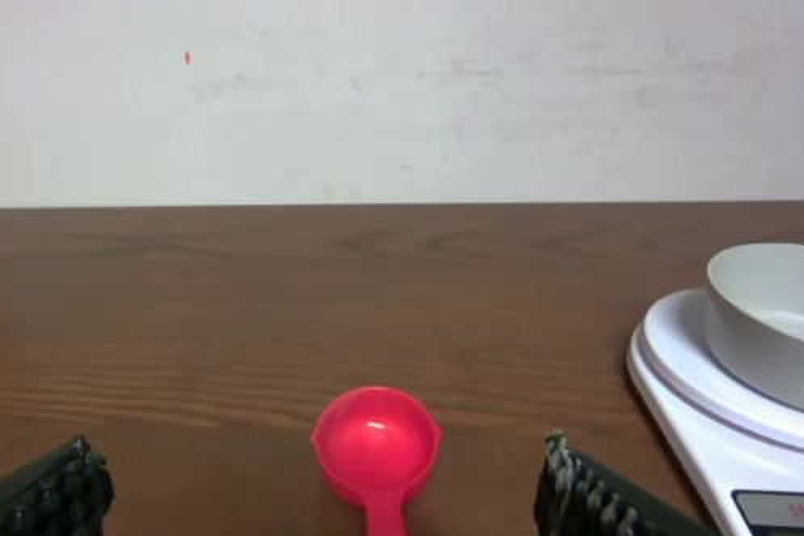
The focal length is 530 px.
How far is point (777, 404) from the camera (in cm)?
26.9
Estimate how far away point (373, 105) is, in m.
0.551
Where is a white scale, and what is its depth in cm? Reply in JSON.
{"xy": [754, 446], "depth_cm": 26.3}
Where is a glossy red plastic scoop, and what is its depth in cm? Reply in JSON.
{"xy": [378, 433], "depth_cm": 29.0}
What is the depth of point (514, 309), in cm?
41.5
